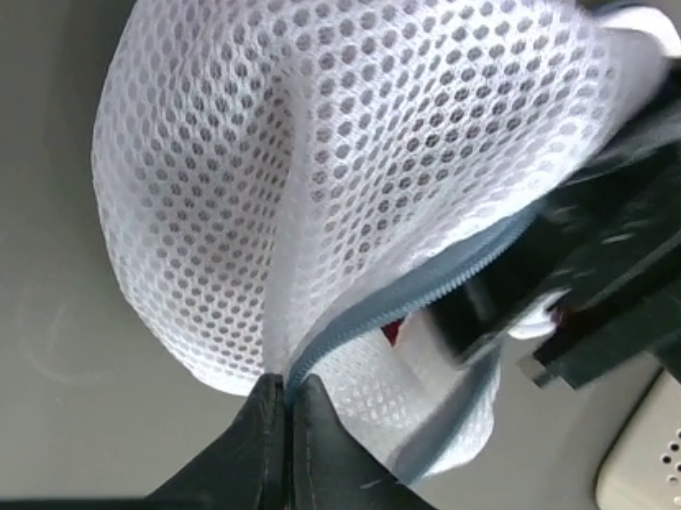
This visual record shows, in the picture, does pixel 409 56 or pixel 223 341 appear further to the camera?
pixel 223 341

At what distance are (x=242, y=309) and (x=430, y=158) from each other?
0.059 metres

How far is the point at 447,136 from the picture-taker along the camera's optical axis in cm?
13.8

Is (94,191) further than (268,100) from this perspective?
Yes

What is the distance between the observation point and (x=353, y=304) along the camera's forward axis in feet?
0.461

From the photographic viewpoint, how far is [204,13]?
5.40 inches

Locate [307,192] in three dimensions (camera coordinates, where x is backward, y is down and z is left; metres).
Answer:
(-0.134, -0.013, 0.007)

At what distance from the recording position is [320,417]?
111 mm

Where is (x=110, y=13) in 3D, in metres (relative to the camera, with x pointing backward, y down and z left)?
(-0.166, -0.062, 0.060)

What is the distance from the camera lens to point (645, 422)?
474 millimetres

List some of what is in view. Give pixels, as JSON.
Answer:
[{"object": "zipper band", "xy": [409, 297]}]

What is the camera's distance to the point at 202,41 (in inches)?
5.39

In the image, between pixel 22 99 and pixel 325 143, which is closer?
pixel 325 143

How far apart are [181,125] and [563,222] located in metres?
0.095

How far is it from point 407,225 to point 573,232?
1.75 inches

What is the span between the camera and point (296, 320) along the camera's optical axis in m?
0.142

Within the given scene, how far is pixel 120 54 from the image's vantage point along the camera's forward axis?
15.3 centimetres
